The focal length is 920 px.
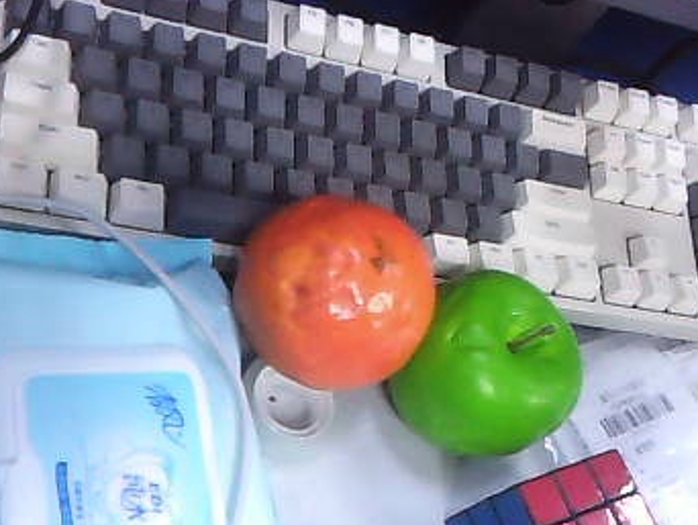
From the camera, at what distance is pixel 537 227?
45.4 centimetres

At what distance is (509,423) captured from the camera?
0.38 metres

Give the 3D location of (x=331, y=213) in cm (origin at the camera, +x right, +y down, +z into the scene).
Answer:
(-0.6, -1.8, 34.4)

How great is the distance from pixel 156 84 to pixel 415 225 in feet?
0.42

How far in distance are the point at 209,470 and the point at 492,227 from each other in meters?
0.19

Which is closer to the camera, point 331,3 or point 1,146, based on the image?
point 1,146

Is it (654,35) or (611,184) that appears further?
(654,35)

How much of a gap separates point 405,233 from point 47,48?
17.0 cm

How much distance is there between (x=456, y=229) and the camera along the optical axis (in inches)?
16.96

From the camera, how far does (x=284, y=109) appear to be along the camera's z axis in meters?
0.43

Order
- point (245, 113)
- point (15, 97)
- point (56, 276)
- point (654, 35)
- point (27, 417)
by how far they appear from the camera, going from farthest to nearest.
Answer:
1. point (654, 35)
2. point (245, 113)
3. point (15, 97)
4. point (56, 276)
5. point (27, 417)

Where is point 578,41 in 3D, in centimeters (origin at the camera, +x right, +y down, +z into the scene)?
(11.9, -11.4, 49.8)

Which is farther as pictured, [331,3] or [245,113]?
[331,3]

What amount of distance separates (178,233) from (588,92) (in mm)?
243

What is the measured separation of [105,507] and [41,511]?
20mm

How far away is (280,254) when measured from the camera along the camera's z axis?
337mm

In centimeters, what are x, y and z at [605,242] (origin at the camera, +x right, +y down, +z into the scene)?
(12.8, -1.0, 47.3)

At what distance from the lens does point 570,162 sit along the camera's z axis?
18.77 inches

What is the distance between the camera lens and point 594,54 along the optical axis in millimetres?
540

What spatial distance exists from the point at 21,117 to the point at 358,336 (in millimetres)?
163

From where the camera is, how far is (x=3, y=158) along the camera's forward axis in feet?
1.18

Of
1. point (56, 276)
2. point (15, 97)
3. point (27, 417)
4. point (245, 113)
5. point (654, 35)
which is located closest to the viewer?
point (27, 417)

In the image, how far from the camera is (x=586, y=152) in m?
0.49
